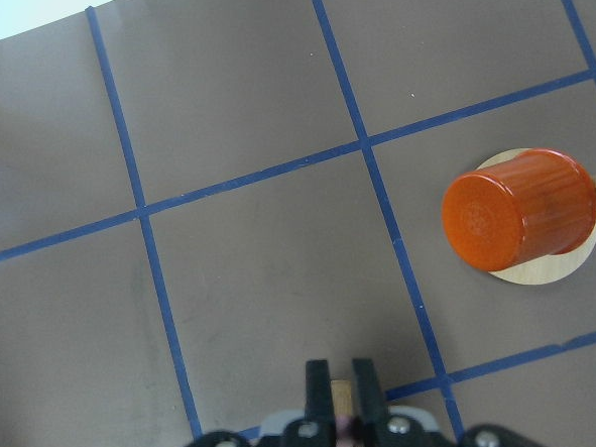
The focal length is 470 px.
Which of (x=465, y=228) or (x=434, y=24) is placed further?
(x=434, y=24)

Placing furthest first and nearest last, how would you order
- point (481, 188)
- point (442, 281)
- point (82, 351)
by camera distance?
point (82, 351) → point (442, 281) → point (481, 188)

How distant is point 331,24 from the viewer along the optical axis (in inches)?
19.12

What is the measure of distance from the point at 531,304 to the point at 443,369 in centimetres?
10.3

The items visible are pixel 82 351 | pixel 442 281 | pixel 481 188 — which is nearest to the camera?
pixel 481 188

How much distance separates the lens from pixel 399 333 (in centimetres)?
44.3

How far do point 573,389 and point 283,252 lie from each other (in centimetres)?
29.4

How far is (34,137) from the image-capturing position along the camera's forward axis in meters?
0.506

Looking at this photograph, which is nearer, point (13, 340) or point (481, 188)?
point (481, 188)

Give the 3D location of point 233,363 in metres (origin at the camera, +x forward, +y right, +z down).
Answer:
(0.456, -0.062, 0.136)

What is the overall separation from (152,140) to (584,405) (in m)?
0.486

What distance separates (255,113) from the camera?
483 millimetres

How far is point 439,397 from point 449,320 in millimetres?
71

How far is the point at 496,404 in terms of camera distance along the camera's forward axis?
42.7 cm

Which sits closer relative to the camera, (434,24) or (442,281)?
(442,281)

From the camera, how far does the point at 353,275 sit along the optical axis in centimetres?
45.4

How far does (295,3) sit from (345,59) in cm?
8.2

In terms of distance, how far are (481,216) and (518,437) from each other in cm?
20.5

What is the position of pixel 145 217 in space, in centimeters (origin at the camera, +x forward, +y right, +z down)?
(48.2, -15.6, -0.6)

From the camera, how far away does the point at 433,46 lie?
471mm

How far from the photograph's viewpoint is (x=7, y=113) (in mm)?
513

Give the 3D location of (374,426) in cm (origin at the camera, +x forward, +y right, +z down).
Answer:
(11.6, 1.9, 5.0)

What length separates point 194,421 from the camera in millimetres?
454
